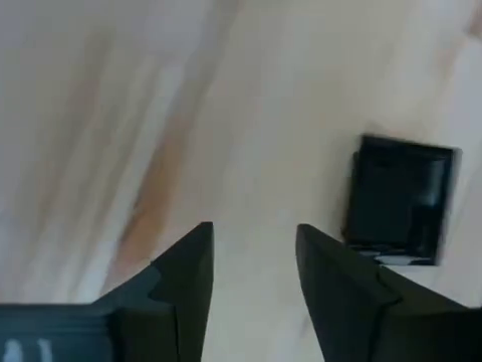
Estimate the distance between the fingertips and the plate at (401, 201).
Around 0.099 m
